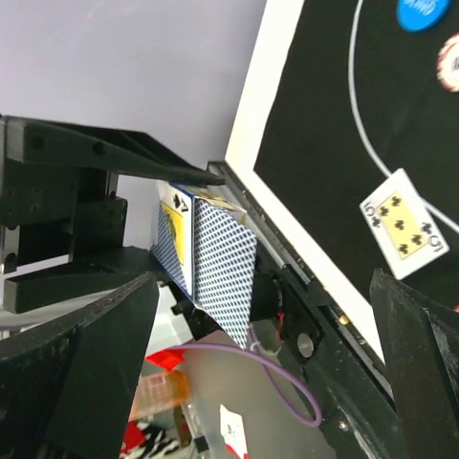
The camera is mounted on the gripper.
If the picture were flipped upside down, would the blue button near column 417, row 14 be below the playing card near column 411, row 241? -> Yes
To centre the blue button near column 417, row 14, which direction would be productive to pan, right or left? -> Right
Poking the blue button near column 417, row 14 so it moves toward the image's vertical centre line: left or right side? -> Right
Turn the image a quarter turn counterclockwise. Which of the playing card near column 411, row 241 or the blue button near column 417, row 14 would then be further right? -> The playing card
